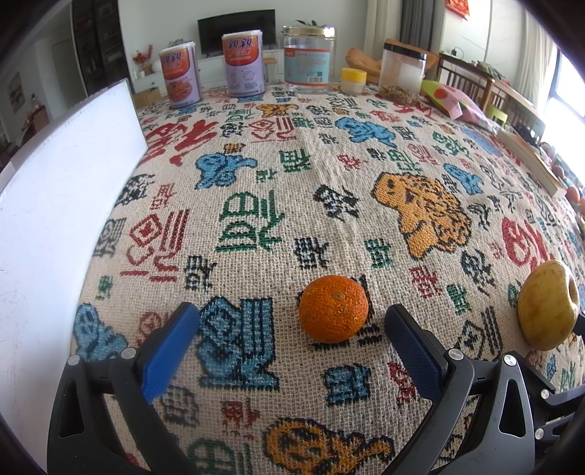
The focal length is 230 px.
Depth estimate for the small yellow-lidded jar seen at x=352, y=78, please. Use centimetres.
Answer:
Estimated at 31.0 cm.
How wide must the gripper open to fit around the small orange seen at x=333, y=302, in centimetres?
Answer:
Looks like 3.1 cm.
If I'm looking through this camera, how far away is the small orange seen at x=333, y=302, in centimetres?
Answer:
The depth is 9.3 cm.
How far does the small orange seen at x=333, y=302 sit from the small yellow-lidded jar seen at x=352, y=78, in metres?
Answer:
It's about 0.392 m.
